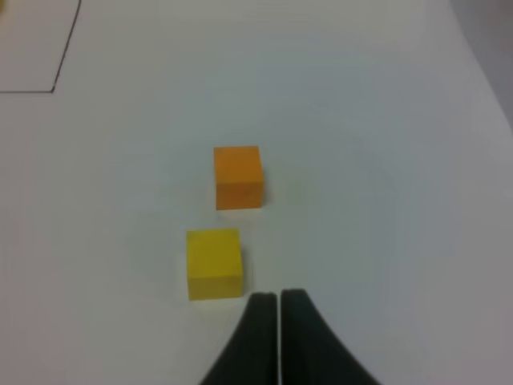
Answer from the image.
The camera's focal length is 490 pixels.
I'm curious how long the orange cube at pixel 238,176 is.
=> Roughly 5.7 cm.
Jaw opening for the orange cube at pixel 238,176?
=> Roughly 4.1 cm.
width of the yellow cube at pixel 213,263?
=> Roughly 4.0 cm.
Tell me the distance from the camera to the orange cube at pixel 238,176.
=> Roughly 41.0 cm.
